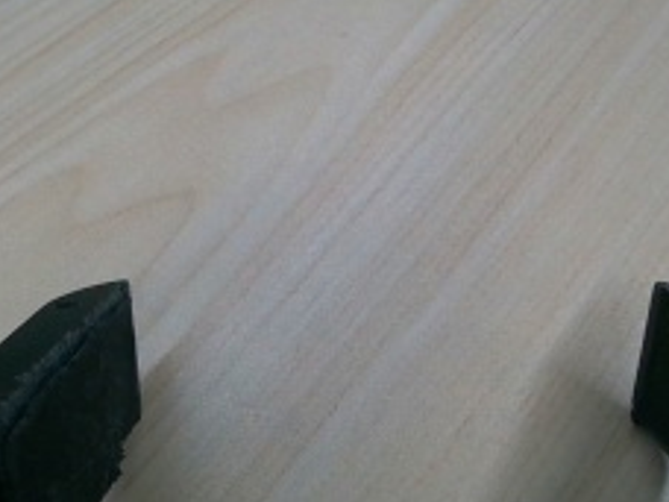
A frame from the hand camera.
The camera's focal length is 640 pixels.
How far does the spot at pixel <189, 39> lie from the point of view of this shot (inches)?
5.7 inches

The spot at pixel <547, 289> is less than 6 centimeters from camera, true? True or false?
false

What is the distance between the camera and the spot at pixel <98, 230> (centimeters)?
11.9 centimeters

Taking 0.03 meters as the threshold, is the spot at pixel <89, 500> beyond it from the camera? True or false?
true

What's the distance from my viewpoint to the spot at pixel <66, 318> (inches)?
3.0 inches

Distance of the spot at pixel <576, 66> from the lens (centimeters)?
14.1 centimeters

